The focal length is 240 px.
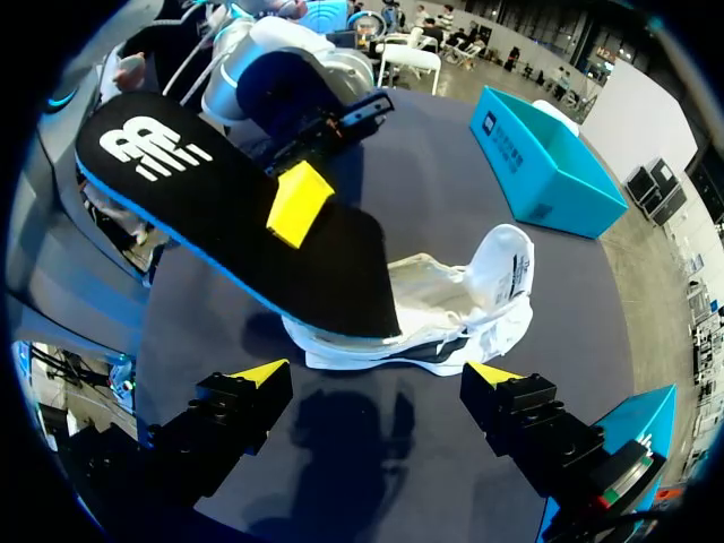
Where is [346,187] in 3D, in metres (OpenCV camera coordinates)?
(-0.052, -0.153, 0.379)

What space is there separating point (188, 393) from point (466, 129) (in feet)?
2.670

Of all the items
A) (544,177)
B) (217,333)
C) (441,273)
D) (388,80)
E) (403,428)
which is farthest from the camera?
(388,80)

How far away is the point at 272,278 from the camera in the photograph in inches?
3.96

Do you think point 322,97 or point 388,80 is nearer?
point 322,97

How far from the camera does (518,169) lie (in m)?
0.362

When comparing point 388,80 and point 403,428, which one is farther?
point 388,80

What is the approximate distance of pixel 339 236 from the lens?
0.136 meters

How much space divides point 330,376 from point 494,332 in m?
0.183

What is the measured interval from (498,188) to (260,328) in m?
0.496

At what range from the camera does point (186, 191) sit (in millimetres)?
68

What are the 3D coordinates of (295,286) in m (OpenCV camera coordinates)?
(-0.040, 0.004, 0.110)

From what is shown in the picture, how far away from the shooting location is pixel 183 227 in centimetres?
6.7

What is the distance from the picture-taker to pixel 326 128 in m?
0.136

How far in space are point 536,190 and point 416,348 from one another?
339mm

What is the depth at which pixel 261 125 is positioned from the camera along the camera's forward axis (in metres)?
0.145

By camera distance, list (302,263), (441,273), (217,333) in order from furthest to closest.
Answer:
(217,333)
(441,273)
(302,263)

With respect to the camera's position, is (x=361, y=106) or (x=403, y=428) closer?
(x=361, y=106)

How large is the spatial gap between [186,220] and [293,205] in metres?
0.054

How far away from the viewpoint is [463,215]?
37.7 centimetres

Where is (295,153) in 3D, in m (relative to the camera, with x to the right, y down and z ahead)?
(-0.057, -0.088, 0.144)

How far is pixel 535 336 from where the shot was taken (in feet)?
0.967

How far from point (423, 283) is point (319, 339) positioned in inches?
3.99
